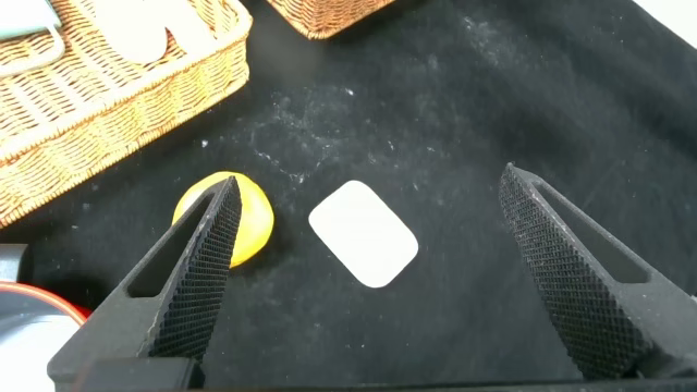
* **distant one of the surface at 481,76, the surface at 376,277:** The surface at 481,76
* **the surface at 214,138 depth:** 317 millimetres
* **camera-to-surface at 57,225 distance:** 259 millimetres
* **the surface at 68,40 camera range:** 311 millimetres
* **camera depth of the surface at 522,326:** 310 millimetres
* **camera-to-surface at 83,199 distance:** 271 millimetres
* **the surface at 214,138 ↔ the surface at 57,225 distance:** 135 millimetres
